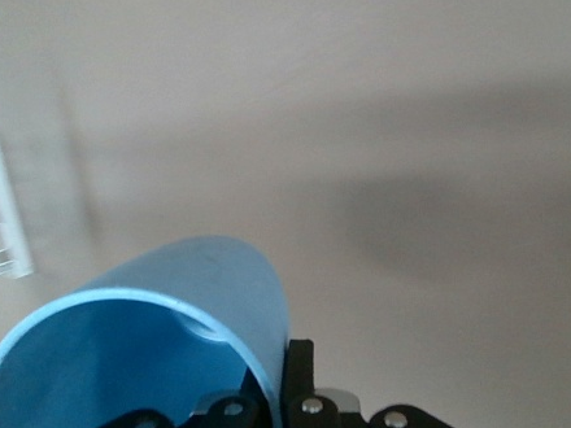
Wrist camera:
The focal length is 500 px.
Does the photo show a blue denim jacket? No.
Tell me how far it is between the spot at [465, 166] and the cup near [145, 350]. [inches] 9.0 inches.
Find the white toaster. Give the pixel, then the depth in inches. I can't answer that: there isn't a white toaster in the photo.
